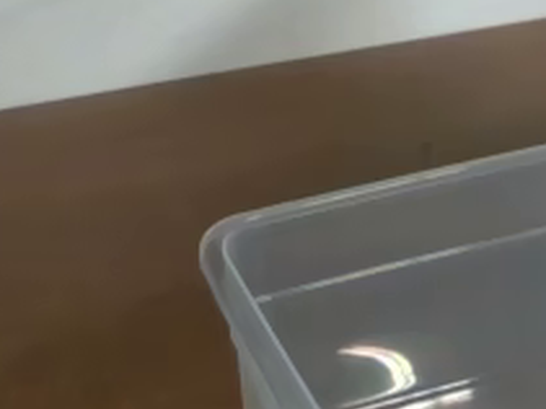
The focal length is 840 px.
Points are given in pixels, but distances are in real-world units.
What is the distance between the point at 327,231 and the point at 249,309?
0.055 m

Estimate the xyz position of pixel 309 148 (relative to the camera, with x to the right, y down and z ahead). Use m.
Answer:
(0.020, -0.035, 0.534)

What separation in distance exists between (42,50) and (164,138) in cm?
11.9

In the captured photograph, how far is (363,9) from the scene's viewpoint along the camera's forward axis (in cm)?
65.3

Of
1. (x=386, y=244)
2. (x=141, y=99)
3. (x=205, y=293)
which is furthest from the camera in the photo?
(x=141, y=99)

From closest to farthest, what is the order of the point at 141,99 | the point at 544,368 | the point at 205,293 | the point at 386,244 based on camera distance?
1. the point at 386,244
2. the point at 544,368
3. the point at 205,293
4. the point at 141,99

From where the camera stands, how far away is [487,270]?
0.328m

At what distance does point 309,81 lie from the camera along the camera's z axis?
2.035 feet

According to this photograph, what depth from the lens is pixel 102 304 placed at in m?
0.403

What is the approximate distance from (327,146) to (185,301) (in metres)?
0.170

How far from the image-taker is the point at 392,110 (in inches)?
22.75

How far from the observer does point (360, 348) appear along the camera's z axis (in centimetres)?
32.3

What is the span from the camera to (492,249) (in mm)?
324

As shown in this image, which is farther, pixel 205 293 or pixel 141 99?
pixel 141 99

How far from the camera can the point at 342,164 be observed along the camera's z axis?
514 millimetres

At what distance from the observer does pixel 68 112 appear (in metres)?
0.589

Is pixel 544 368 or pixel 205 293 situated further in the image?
pixel 205 293

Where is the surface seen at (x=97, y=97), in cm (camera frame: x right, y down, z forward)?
(-13.1, -8.0, 61.0)

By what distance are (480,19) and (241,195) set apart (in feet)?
1.001

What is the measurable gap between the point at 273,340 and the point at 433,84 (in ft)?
1.334

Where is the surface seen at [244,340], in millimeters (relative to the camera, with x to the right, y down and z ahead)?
(-9, 38, 242)

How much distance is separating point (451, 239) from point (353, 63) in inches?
13.85
